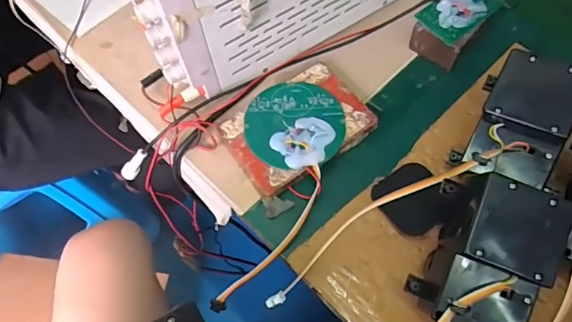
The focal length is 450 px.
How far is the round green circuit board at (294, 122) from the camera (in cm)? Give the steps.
Edge pixels: (243, 125), (346, 125)
True span ≈ 9.0 cm
Span in pixels = 346 − 243 = 103 px
Depth = focal length × true span / span in pixels = 450 × 9.0 / 103 = 39.3 cm
